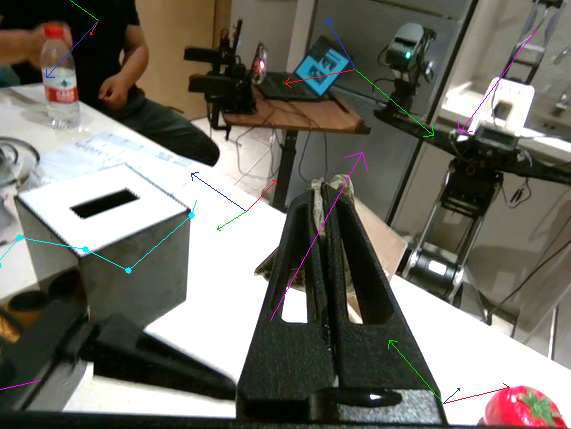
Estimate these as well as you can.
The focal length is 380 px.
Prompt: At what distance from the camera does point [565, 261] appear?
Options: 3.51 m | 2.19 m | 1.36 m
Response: 1.36 m

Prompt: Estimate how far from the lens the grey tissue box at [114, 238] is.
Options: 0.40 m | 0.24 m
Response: 0.40 m

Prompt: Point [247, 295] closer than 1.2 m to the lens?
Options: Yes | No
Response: Yes

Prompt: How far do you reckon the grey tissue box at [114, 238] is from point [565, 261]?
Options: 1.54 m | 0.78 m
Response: 1.54 m

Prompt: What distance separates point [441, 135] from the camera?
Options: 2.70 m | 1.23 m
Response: 1.23 m

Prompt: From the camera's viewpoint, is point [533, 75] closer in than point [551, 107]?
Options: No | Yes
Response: Yes

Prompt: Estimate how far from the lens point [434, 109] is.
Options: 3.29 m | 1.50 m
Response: 1.50 m

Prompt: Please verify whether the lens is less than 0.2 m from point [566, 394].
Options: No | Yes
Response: No

